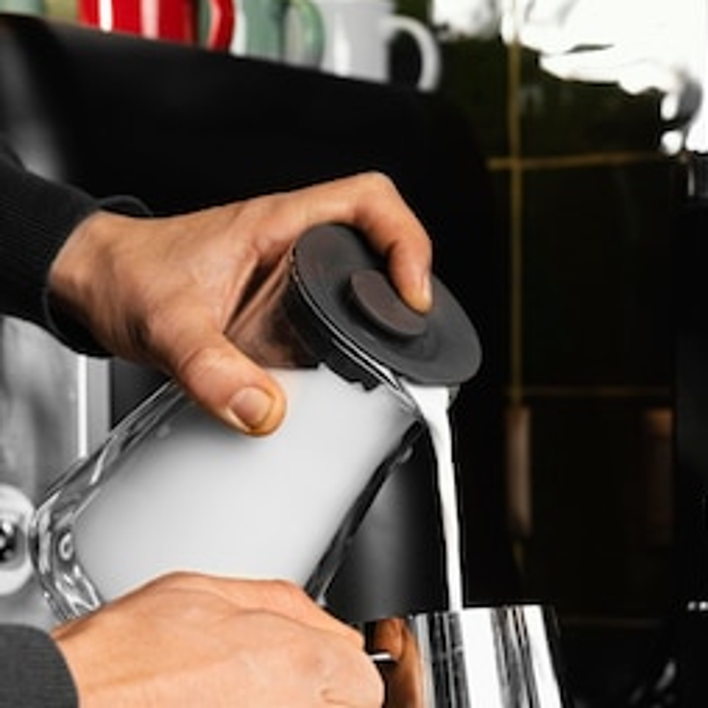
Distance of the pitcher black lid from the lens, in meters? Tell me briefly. Its depth is about 1.4 m.
